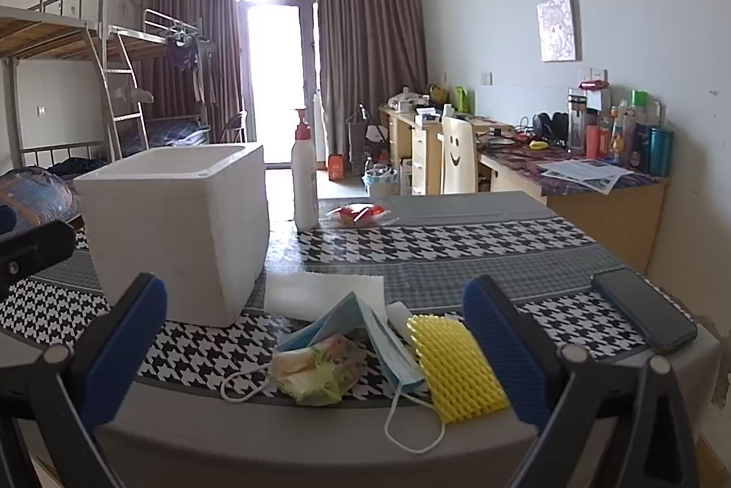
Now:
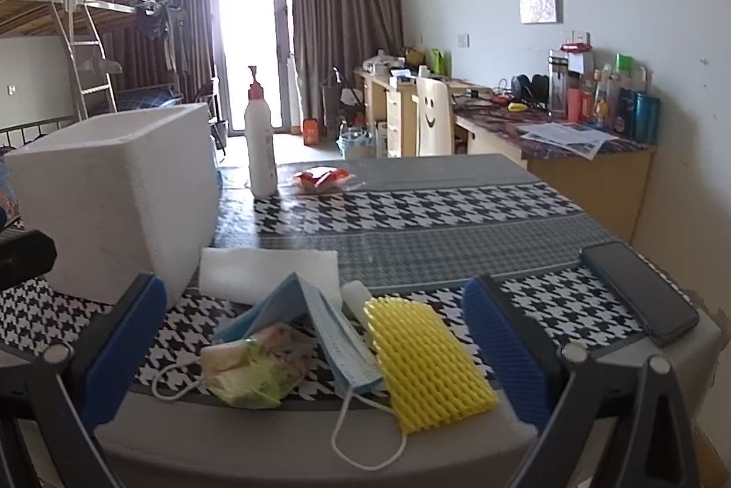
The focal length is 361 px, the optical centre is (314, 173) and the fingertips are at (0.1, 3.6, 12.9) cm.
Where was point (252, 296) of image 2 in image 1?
[313, 313]
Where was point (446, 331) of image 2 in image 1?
[475, 342]
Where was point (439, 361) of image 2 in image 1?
[471, 364]
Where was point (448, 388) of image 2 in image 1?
[478, 386]
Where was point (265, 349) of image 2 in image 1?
[327, 356]
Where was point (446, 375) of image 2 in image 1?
[477, 375]
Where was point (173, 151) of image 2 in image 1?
[240, 185]
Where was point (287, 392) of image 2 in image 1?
[343, 393]
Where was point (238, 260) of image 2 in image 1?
[300, 282]
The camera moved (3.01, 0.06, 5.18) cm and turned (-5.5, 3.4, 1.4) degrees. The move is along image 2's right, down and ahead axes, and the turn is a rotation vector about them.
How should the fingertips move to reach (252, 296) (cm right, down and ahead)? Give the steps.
Match in image 1: (313, 313)
Lens distortion: too large to triangulate
Depth by eye ≈ 27.0 cm
Right of the camera ≈ -4.9 cm
Down from the camera ≈ 9.7 cm
Offset = (right, down, depth) - fingertips = (-4.9, 9.7, 27.0) - (0.1, 3.6, 12.9) = (-5.0, 6.1, 14.1) cm
Would closing now pinch that exact spot? no
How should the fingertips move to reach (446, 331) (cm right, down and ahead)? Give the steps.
Match in image 1: (475, 342)
Lens distortion: too large to triangulate
Depth by eye ≈ 24.0 cm
Right of the camera ≈ 9.9 cm
Down from the camera ≈ 11.8 cm
Offset = (right, down, depth) - fingertips = (9.9, 11.8, 24.0) - (0.1, 3.6, 12.9) = (9.8, 8.2, 11.1) cm
Would closing now pinch that exact spot? no
